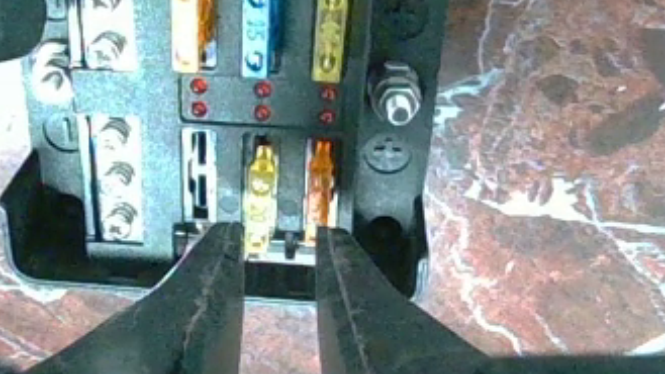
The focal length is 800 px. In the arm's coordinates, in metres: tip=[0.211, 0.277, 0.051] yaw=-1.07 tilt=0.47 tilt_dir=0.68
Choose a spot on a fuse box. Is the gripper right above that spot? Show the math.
Fuse box: at (219, 87)
Where the gripper would land: (254, 239)
Offset right in the picture: about -0.008 m
Offset up in the picture: about 0.025 m
Picture right, in the arm's axes = (cos(yaw), sin(yaw)) = (cos(-1.07), sin(-1.07)) = (0.480, -0.877)
Picture up, in the arm's axes = (-sin(yaw), cos(yaw)) = (0.877, 0.480)
Move = offset right * picture right + offset up * picture up = -0.008 * (0.480, -0.877) + 0.025 * (0.877, 0.480) = (0.018, 0.019) m
Goal = tip + move = (0.211, 0.277) + (0.018, 0.019) = (0.229, 0.296) m
Distance to move = sqrt(0.018^2 + 0.019^2) = 0.026 m
Lined up (within 0.02 m)? 0.026 >= 0.02, so no
